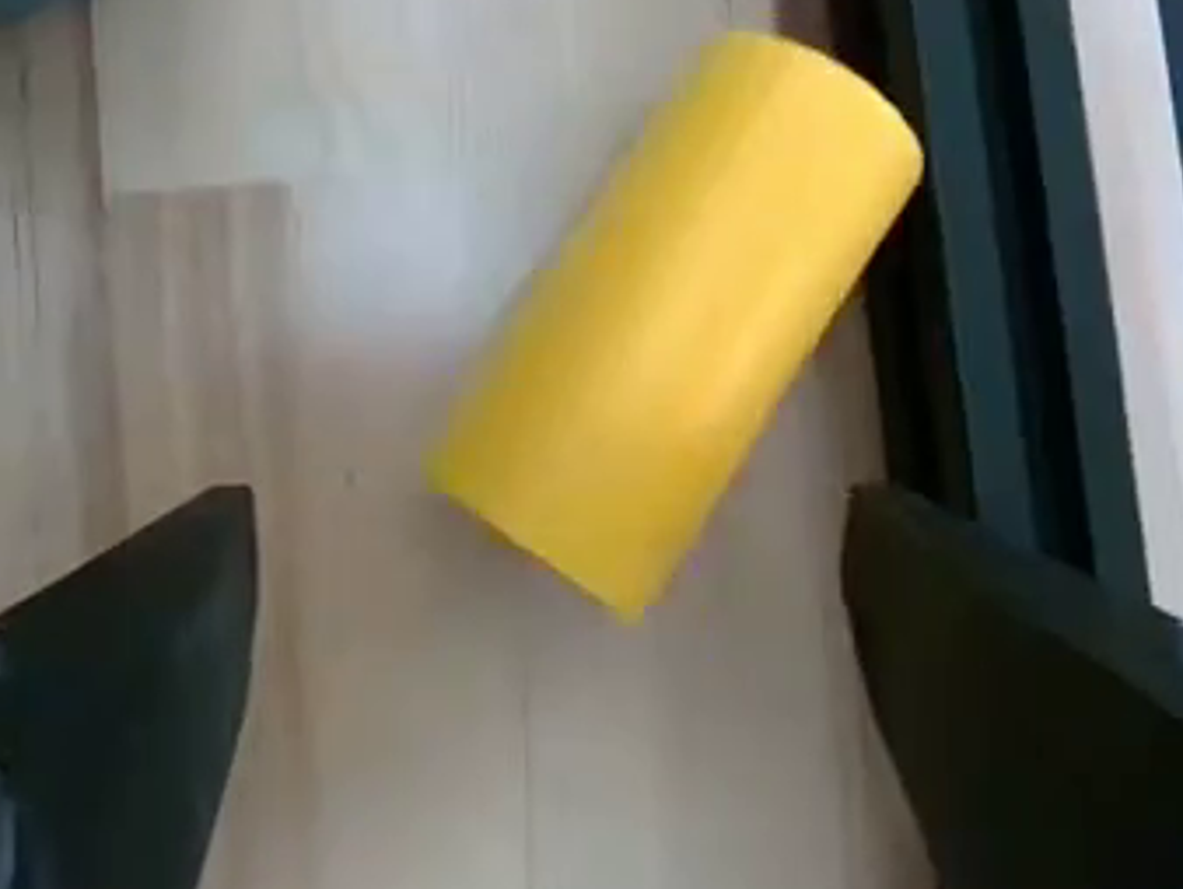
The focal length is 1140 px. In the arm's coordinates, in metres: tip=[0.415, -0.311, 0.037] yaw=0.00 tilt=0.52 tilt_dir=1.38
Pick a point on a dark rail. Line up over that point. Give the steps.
Dark rail: at (974, 166)
Where the gripper would land: (545, 544)
Error right in the image ≈ 0.050 m
Error up in the image ≈ 0.042 m
Image right, in the arm's axes = (cos(yaw), sin(yaw)) = (cos(0.00), sin(0.00)) = (1.000, 0.000)
Image up, in the arm's axes = (-sin(yaw), cos(yaw)) = (0.000, 1.000)
Move = error right × image right + error up × image up = 0.050 × (1.000, 0.000) + 0.042 × (0.000, 1.000) = (0.050, 0.042) m
Target = tip + move = (0.415, -0.311) + (0.050, 0.042) = (0.465, -0.269) m
Length of the move = √(0.050² + 0.042²) = 0.065 m
Lined up to begin with (within 0.02 m)? 0.065 ≥ 0.02, so no
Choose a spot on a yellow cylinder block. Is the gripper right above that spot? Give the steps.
Yellow cylinder block: at (677, 320)
Where the gripper would land: (545, 544)
Error right in the image ≈ 0.013 m
Error up in the image ≈ 0.022 m
Image right, in the arm's axes = (cos(yaw), sin(yaw)) = (cos(0.00), sin(0.00)) = (1.000, 0.000)
Image up, in the arm's axes = (-sin(yaw), cos(yaw)) = (0.000, 1.000)
Move = error right × image right + error up × image up = 0.013 × (1.000, 0.000) + 0.022 × (0.000, 1.000) = (0.013, 0.022) m
Target = tip + move = (0.415, -0.311) + (0.013, 0.022) = (0.428, -0.289) m
Length of the move = √(0.013² + 0.022²) = 0.026 m
Lined up (within 0.02 m)? 0.026 ≥ 0.02, so no
